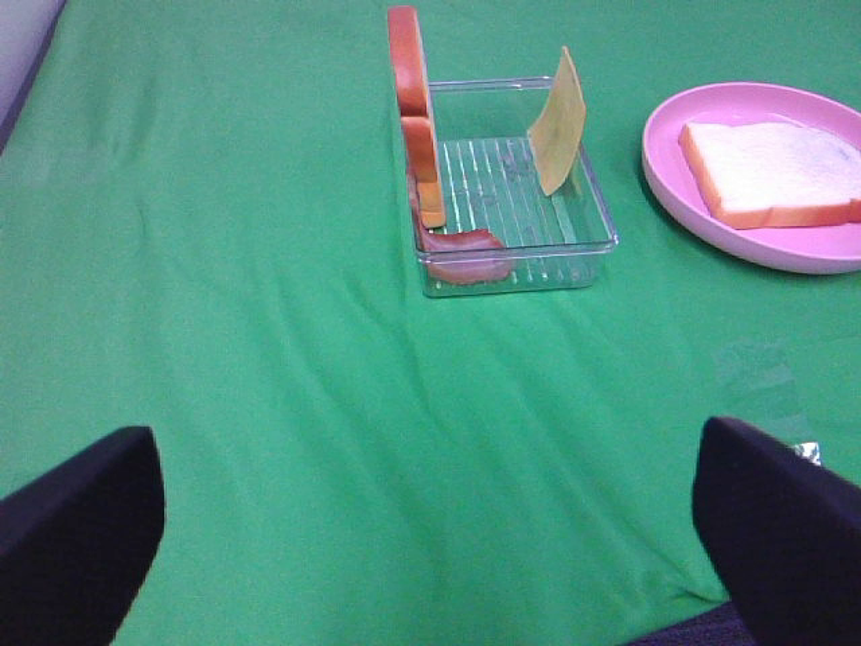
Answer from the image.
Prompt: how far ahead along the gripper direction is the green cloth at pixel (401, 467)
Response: Something like 21.8 cm.

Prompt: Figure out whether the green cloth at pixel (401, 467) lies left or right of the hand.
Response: Should be left.

